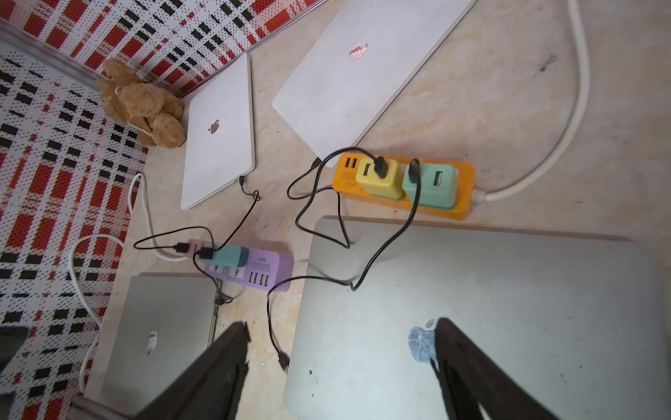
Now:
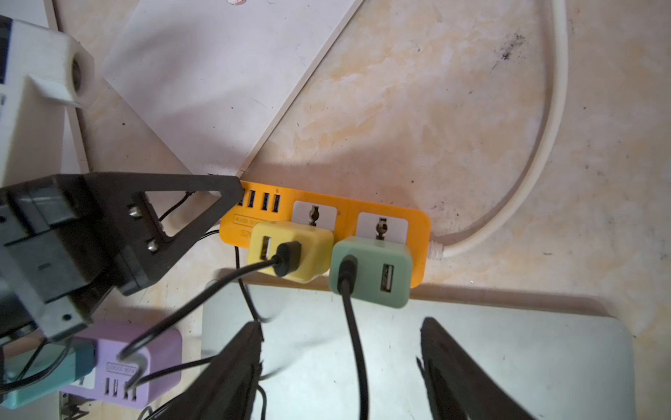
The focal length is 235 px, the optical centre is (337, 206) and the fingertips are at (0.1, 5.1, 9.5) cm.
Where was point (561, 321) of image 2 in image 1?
[587, 244]
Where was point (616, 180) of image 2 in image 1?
[641, 145]
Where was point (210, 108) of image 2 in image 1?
[332, 117]
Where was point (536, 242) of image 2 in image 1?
[569, 193]
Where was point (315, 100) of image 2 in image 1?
[399, 109]
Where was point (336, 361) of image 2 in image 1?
[401, 271]
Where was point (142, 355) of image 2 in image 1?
[274, 257]
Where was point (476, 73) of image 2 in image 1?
[518, 82]
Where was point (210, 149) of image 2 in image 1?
[329, 142]
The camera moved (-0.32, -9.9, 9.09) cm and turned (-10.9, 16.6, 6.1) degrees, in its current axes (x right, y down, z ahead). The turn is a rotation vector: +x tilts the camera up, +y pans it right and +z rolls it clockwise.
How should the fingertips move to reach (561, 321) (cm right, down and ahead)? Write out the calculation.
Match in image 1: (587, 244)
Lens distortion: small
With the camera's turn undone = (587, 244) rotated by (10.9, -16.6, -6.1) degrees = (473, 178)
Disparity in y = 178 − 321 = -143 px
Pixels from centre = 178 − 206 = -28 px
Depth = (focal length × move down − pixels from centre × move ahead) ÷ disparity = (235 × (-9.9) − (-28) × 9.09) ÷ (-143) = (-2326.5 − (-254.52)) ÷ (-143) = -2071.98 ÷ (-143) = 14.5 cm
Right of the camera ≈ 13.9 cm
Down from the camera ≈ 6.6 cm
Offset = (right, down, depth) − fingertips = (13.9, 6.6, 14.5) − (0.1, 5.1, 9.5) = (13.8, 1.5, 5.0) cm
Between the fingers? no
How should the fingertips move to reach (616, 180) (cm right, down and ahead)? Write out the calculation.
Match in image 1: (641, 145)
Lens distortion: small
With the camera's turn undone = (641, 145) rotated by (10.9, -16.6, -6.1) degrees = (511, 94)
Disparity in x = 511 − 616 = -105 px
Pixels from centre = 511 − 337 = 174 px
Depth = (focal length × move right − pixels from centre × move ahead) ÷ disparity = (235 × (-0.32) − 174 × 9.09) ÷ (-105) = (-75.2 − 1581.66) ÷ (-105) = -1656.86 ÷ (-105) = 15.8 cm
Right of the camera ≈ 18.8 cm
Down from the camera ≈ -1.6 cm
Offset = (right, down, depth) − fingertips = (18.8, -1.6, 15.8) − (0.1, 5.1, 9.5) = (18.7, -6.7, 6.3) cm
Between the fingers? no
